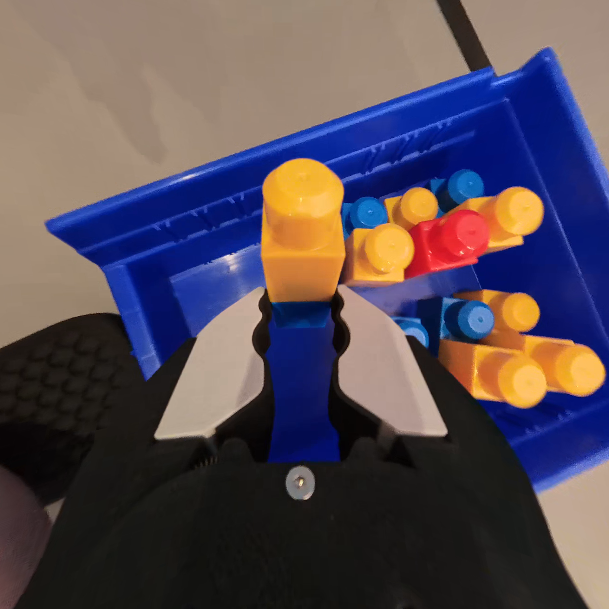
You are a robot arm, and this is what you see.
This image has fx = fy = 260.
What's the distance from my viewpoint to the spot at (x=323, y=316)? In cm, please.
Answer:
14.5
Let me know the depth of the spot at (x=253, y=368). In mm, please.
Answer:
80
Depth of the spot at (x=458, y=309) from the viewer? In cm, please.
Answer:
18.2
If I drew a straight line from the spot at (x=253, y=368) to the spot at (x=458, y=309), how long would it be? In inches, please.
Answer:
6.4
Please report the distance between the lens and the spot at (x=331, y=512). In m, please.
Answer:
0.046
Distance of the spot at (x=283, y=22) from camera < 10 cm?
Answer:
no
